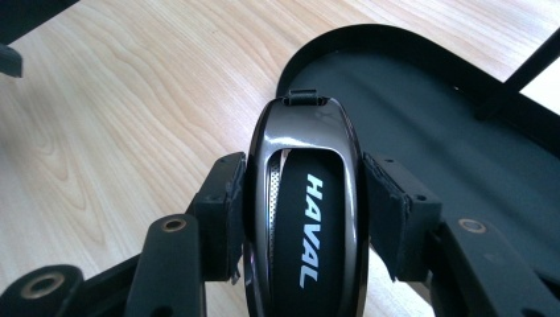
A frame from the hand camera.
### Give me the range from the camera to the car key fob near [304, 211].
~9 centimeters

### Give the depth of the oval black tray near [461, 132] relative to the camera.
~24 centimeters

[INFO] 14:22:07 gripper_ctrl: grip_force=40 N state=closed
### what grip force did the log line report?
40 N

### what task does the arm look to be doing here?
Moving a key fob, likely into or out of the tray

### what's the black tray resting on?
The black tray is on a light wood-grain tabletop.

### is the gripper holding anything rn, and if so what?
Yes, it's holding a black and silver key fob with HAVAL written on it.

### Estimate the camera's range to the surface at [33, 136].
~29 centimeters

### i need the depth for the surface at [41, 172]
~27 centimeters

